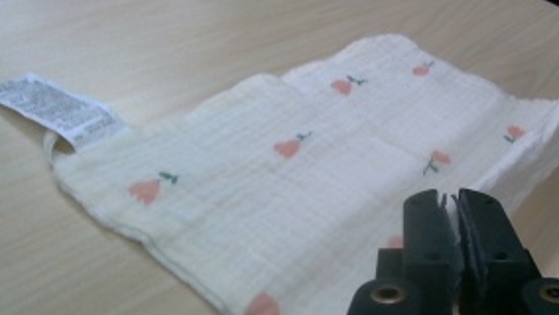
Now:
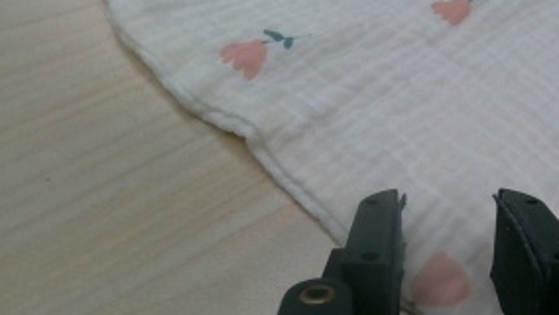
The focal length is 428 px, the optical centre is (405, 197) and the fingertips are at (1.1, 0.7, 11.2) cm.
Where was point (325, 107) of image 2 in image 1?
[196, 217]
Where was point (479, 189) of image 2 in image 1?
[291, 257]
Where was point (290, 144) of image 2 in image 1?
[171, 242]
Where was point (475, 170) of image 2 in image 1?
[290, 246]
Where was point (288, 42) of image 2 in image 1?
[174, 179]
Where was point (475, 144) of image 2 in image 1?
[292, 230]
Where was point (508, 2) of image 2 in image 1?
[326, 139]
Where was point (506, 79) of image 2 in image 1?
[320, 188]
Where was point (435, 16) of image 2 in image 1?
[275, 153]
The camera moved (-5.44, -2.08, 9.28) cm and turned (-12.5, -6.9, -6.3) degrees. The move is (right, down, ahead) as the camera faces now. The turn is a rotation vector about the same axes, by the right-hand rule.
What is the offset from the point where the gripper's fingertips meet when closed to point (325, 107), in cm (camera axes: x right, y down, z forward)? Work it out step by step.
In image 1: (196, 217)
Lens distortion: small
Without the rotation = (196, 217) rotated by (12.5, 6.9, 6.3) degrees = (258, 105)
Disparity in x = 258 − 325 = -67 px
Pixels from centre = 258 − 405 = -147 px
Depth = (focal length × move right − pixels from centre × move ahead) / disparity = (428 × (-5.44) − (-147) × 9.28) / (-67) = (-2328.32 − (-1364.16)) / (-67) = -964.16 / (-67) = 14.4 cm
Right of the camera = (x − centre x) × depth / focal length = (325 − 405) × 14.4 / 428 = -2.7 cm
Down from the camera = (y − centre y) × depth / focal length = (107 − 197) × 14.4 / 428 = -3.0 cm
Offset = (right, down, depth) − fingertips = (-2.7, -3.0, 14.4) − (1.1, 0.7, 11.2) = (-3.8, -3.7, 3.2) cm
Between the fingers? no
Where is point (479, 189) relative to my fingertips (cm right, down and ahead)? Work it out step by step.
In image 1: (291, 257)
Lens distortion: small
Without the rotation = (291, 257) rotated by (12.5, 6.9, 6.3) degrees = (345, 153)
Disparity in x = 345 − 479 = -134 px
Pixels from centre = 345 − 405 = -60 px
Depth = (focal length × move right − pixels from centre × move ahead) / disparity = (428 × (-5.44) − (-60) × 9.28) / (-134) = (-2328.32 − (-556.8)) / (-134) = -1771.52 / (-134) = 13.2 cm
Right of the camera = (x − centre x) × depth / focal length = (479 − 405) × 13.2 / 428 = 2.3 cm
Down from the camera = (y − centre y) × depth / focal length = (189 − 197) × 13.2 / 428 = -0.2 cm
Offset = (right, down, depth) − fingertips = (2.3, -0.2, 13.2) − (1.1, 0.7, 11.2) = (1.2, -0.9, 2.0) cm
Between the fingers? no
